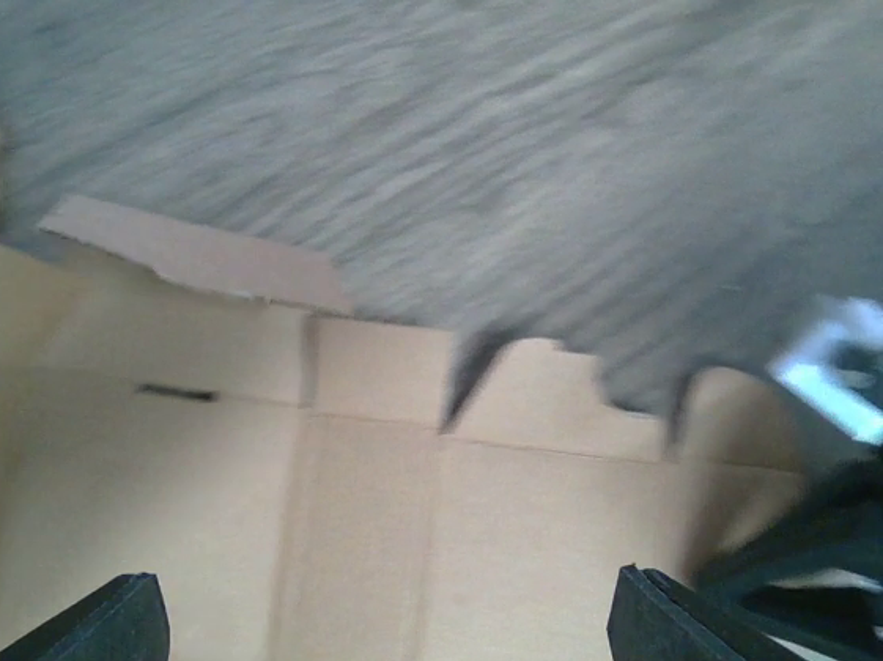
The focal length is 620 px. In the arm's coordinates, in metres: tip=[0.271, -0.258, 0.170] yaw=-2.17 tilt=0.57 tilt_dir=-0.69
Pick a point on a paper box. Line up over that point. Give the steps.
Paper box: at (395, 520)
Going straight down, the gripper lands at: (366, 521)
Error right in the picture ≈ 0.012 m
Error up in the picture ≈ 0.000 m
Picture right, in the arm's axes = (cos(yaw), sin(yaw)) = (cos(-2.17), sin(-2.17)) = (-0.564, -0.826)
Picture up, in the arm's axes = (-sin(yaw), cos(yaw)) = (0.826, -0.564)
Move = error right × picture right + error up × picture up = 0.012 × (-0.564, -0.826) + 0.000 × (0.826, -0.564) = (-0.007, -0.010) m
Goal = tip + move = (0.271, -0.258) + (-0.007, -0.010) = (0.264, -0.268) m
Distance to move = √((-0.007)² + (-0.010)²) = 0.012 m
Already lined up (within 0.02 m)? 0.012 < 0.02, so yes
